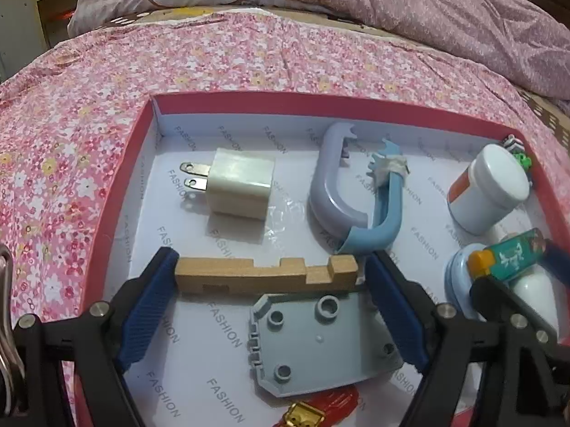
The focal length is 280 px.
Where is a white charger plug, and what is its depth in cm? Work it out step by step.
Location: (238, 181)
Endpoints: (220, 212), (230, 149)
Size in pixels = √((230 − 220)² + (212 − 149)²) = 64 px
Actual size ≈ 3.0 cm
Depth = focal length × actual size ÷ size in pixels = 280 × 3.0 ÷ 64 = 13.1 cm
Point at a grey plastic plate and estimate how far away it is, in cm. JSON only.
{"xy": [319, 342], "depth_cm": 10.1}
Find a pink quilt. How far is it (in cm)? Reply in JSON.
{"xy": [50, 132], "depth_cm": 15.9}
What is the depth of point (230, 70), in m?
0.247
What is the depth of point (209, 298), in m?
0.112
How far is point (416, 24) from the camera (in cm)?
47.4
